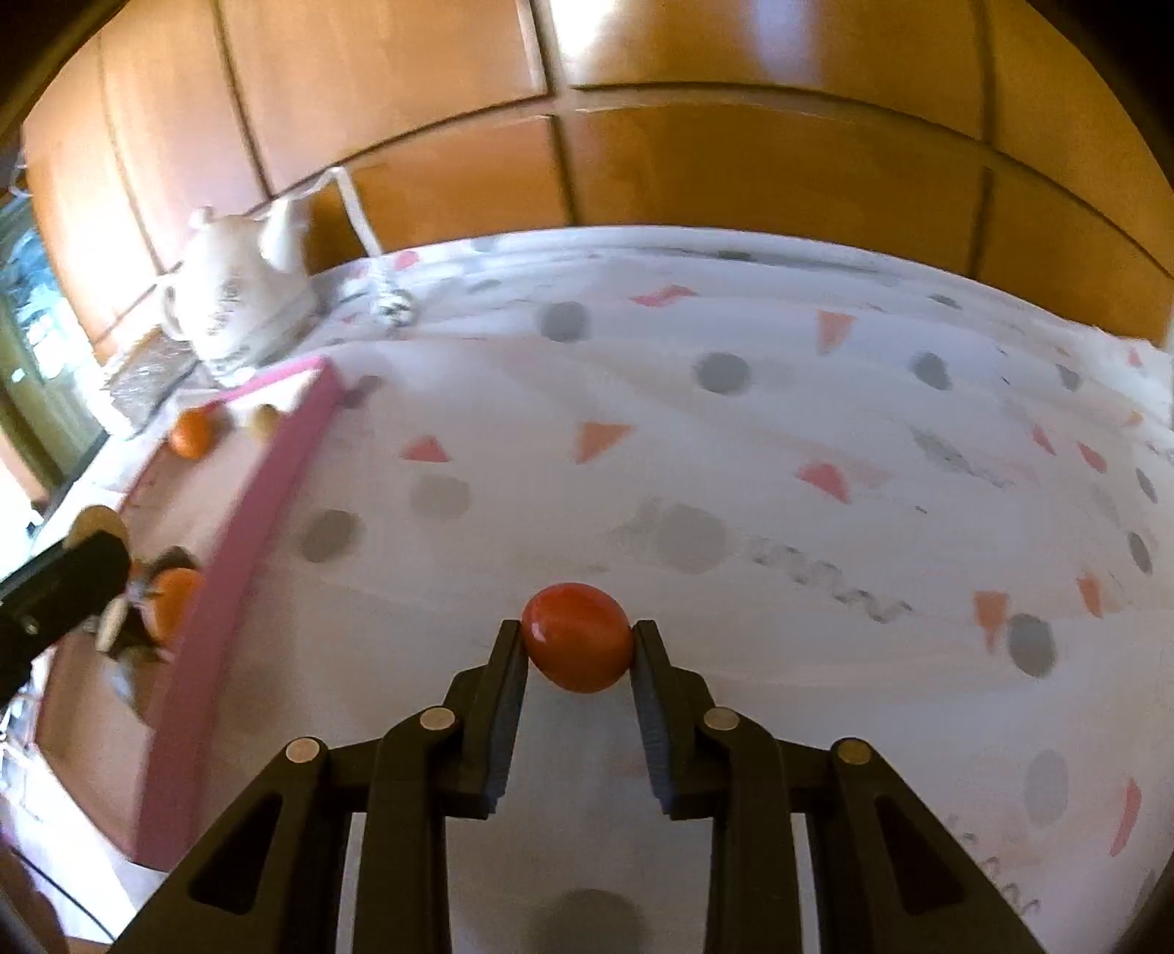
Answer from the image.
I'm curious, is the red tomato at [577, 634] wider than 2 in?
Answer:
no
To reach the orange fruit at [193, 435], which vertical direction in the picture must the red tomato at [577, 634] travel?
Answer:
up
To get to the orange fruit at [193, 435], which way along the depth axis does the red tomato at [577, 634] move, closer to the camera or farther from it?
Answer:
farther
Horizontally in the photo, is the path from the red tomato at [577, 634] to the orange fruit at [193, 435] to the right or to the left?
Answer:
left
